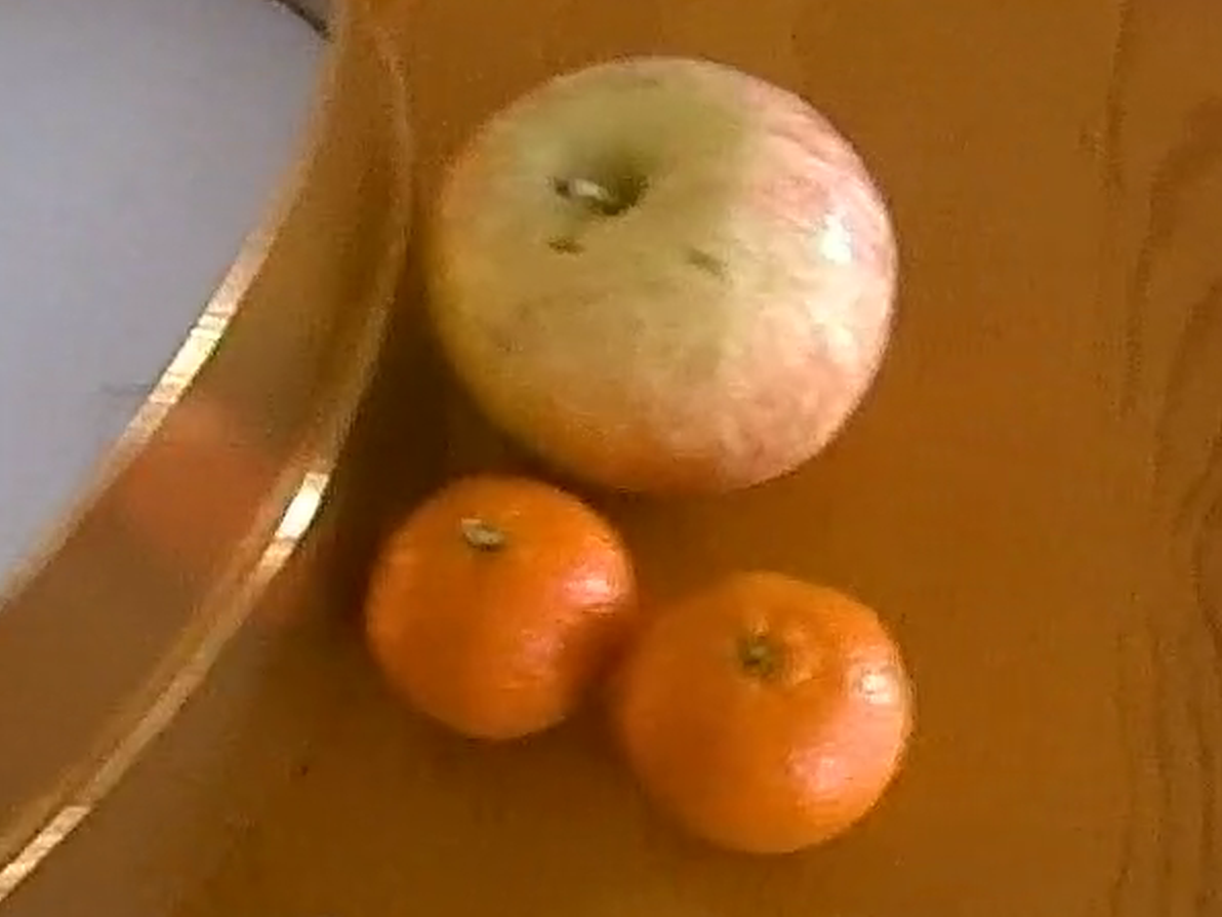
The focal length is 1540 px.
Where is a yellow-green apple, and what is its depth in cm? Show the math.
Location: (657, 251)
Opposite edges: (425, 274), (894, 274)
Span in the image = 894 − 425 = 469 px
Physical span ≈ 8.0 cm
Depth = focal length × physical span / span in the image = 1540 × 8.0 / 469 = 26.3 cm
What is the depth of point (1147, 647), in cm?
25.7
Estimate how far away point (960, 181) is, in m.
0.320
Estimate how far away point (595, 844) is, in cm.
25.2
